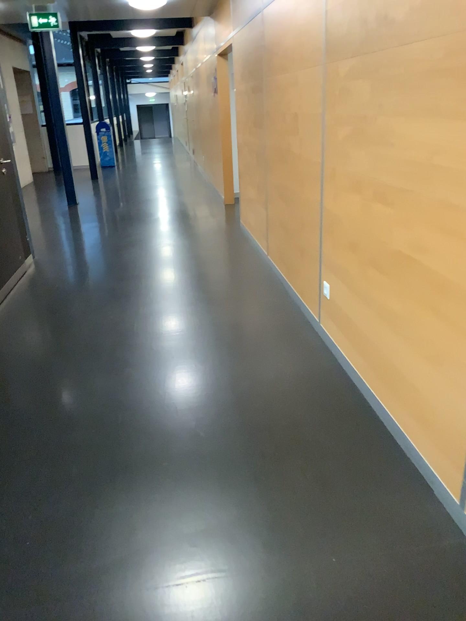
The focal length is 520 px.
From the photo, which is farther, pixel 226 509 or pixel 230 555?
pixel 226 509

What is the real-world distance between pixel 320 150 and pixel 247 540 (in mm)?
2077

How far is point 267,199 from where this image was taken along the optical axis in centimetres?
441

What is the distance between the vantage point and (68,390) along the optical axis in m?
2.75

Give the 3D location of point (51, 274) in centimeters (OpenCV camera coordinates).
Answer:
(-166, -27, 472)

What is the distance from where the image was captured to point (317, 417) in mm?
2424

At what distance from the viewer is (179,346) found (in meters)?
3.20

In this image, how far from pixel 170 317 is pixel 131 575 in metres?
2.13

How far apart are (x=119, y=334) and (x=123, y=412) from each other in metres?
0.95

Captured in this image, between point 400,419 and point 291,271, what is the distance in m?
1.88

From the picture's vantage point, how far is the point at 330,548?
171 cm

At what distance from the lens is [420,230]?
1.86 m

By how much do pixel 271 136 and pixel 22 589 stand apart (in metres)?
3.41

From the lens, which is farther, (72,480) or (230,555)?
(72,480)

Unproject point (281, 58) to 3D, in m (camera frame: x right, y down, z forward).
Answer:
(0.34, -1.69, 3.55)

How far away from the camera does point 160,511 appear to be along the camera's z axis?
1907 mm

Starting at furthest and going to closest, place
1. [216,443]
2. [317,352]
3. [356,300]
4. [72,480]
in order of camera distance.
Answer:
[317,352]
[356,300]
[216,443]
[72,480]

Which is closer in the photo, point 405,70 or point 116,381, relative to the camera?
point 405,70

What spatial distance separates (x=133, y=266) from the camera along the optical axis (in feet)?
15.7

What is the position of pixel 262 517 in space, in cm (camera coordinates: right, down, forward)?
(11, 77, 186)

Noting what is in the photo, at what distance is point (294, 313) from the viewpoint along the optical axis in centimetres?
362

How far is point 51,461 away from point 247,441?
850mm

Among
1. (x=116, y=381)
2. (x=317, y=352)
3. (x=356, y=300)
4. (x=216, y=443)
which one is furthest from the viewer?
(x=317, y=352)
